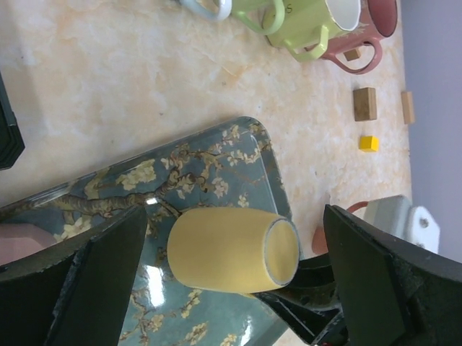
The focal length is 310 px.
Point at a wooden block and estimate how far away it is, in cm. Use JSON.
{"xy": [365, 104], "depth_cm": 58.4}
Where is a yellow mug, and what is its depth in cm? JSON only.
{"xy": [319, 19], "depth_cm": 37.1}
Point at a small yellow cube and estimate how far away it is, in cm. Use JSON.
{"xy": [369, 142], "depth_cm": 59.7}
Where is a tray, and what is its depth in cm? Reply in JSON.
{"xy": [212, 169], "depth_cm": 38.6}
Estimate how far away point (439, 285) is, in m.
0.066
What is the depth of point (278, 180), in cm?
44.2
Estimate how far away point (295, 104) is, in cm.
49.2
